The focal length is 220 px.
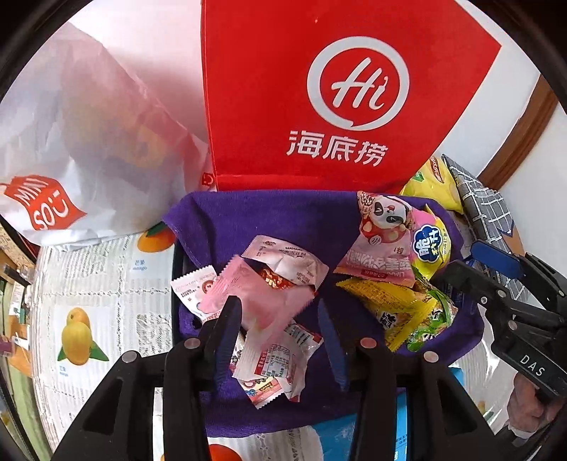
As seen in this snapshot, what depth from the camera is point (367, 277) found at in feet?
0.621

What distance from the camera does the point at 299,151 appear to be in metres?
0.178

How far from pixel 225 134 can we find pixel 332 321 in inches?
6.02

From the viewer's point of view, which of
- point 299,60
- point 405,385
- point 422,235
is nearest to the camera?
point 405,385

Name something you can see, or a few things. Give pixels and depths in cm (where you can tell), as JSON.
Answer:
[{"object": "purple towel", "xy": [220, 216], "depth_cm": 21.2}, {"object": "pink panda packet", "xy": [383, 227], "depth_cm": 17.4}, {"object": "tablecloth", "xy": [106, 283], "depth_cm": 17.5}, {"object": "white Miniso plastic bag", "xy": [71, 142]}, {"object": "red Haidilao paper bag", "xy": [319, 106], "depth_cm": 13.8}]

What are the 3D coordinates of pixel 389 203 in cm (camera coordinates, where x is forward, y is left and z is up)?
(17.3, -9.7, 3.8)

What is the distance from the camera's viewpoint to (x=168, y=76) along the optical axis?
0.557 ft

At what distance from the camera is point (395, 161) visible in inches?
7.41

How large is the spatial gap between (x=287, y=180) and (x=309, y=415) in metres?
0.209

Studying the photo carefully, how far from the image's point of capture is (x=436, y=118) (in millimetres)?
135

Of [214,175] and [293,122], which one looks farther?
[214,175]

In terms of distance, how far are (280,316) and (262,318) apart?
0.043ft

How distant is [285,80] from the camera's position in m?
0.117

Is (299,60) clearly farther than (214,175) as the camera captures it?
No

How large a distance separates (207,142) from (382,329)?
0.308m

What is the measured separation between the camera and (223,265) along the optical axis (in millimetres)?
202

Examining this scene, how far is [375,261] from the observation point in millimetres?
179

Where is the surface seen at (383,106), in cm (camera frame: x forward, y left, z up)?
(13.4, -8.4, 11.3)
